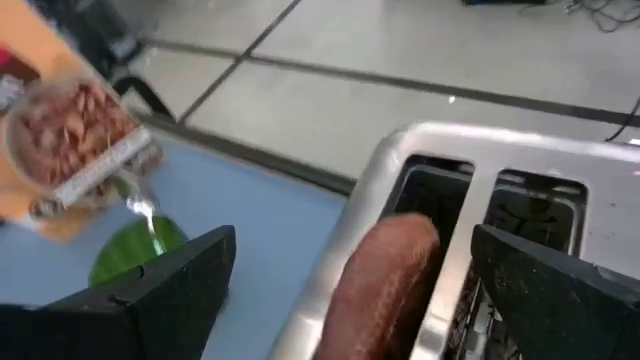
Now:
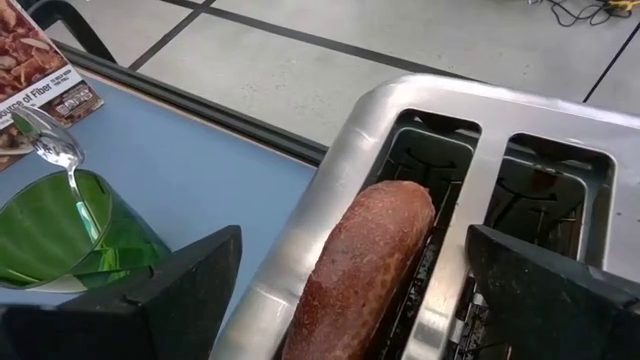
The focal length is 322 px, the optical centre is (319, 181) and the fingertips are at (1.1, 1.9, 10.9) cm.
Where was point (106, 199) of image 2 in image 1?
[174, 236]
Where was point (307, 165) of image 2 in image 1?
[343, 199]
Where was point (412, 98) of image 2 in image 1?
[418, 143]
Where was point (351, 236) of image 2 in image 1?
[363, 258]
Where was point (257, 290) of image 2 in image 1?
[298, 316]
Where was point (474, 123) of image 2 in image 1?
[469, 162]
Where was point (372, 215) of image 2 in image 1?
[378, 242]
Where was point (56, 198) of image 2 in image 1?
[138, 240]
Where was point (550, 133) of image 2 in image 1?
[533, 167]
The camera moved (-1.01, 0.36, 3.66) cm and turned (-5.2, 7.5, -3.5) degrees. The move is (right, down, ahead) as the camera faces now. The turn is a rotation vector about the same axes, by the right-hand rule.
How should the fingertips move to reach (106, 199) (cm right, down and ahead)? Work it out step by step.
Same point in image 1: (174, 236)
Lens distortion: small, but there's too little parallax to triangulate reliably
Estimated depth ≈ 24.1 cm
Right of the camera ≈ -16.2 cm
Down from the camera ≈ 1.3 cm
Offset = (right, down, depth) - fingertips = (-16.2, 1.3, 24.1) - (1.1, 1.9, 10.9) = (-17.3, -0.6, 13.2) cm
Between the fingers? no
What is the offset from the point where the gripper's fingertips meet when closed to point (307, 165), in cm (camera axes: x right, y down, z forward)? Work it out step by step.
Same point in image 1: (343, 199)
Lens distortion: small
With the camera's turn undone = (343, 199) rotated by (5.2, -7.5, 3.5) degrees = (301, 170)
Parallax in x = 301 - 307 = -6 px, too small to triangulate
Estimated depth ≈ 36.0 cm
Right of the camera = (x - centre x) × depth / focal length = (307 - 319) × 36.0 / 322 = -1.3 cm
Down from the camera = (y - centre y) × depth / focal length = (165 - 181) × 36.0 / 322 = -1.8 cm
Offset = (right, down, depth) - fingertips = (-1.3, -1.8, 36.0) - (1.1, 1.9, 10.9) = (-2.4, -3.7, 25.1) cm
Between the fingers? no
